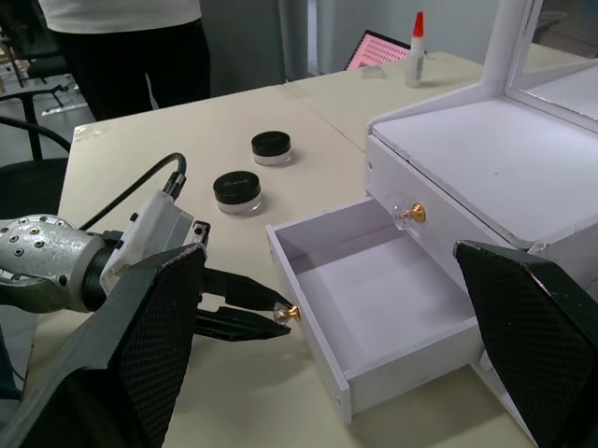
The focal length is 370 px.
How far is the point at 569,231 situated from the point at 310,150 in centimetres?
37.9

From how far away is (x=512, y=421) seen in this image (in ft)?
0.762

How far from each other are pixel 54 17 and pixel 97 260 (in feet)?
2.944

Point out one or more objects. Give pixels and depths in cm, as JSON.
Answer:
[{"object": "person", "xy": [122, 38], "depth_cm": 87.5}]

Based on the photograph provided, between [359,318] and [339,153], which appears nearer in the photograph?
[359,318]

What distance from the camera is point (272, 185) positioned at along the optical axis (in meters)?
0.462

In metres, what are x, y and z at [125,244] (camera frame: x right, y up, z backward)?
(-0.100, -0.014, -0.211)

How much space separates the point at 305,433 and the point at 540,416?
19.7 centimetres

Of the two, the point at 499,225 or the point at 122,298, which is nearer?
the point at 122,298

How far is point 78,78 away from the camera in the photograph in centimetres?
90.9

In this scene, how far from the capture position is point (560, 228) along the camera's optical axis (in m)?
0.183

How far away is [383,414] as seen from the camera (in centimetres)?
23.9

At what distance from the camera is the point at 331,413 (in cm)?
24.2

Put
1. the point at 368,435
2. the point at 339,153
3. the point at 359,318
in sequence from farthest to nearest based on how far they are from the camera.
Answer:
the point at 339,153 → the point at 359,318 → the point at 368,435

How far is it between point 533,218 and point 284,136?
361 mm

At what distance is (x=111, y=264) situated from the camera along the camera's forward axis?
212 mm

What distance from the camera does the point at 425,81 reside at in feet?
2.352

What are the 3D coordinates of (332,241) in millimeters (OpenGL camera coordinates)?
(30, -19, -338)
